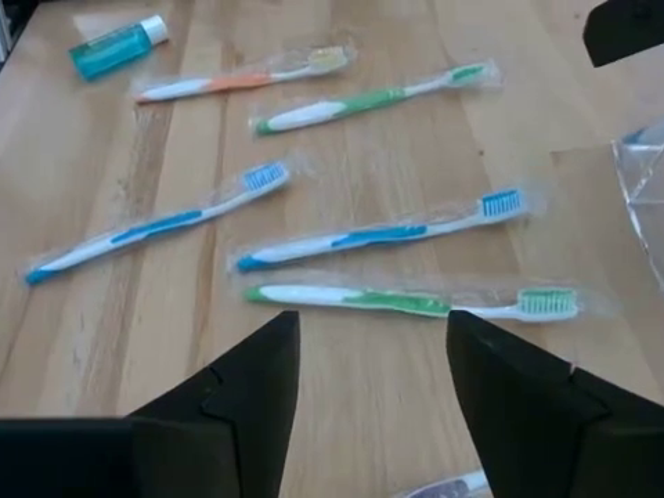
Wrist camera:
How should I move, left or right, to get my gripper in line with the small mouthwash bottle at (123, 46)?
I'm going with left.
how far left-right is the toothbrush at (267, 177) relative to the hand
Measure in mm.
54 mm to the left, roughly.
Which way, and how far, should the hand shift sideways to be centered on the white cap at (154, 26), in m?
About 0.177 m to the left, I think.
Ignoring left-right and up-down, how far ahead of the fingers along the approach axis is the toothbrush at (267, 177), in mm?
207 mm forward.
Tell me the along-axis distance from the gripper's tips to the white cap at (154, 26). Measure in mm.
368 mm forward.
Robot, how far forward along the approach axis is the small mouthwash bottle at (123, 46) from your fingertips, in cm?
35.1 cm forward.
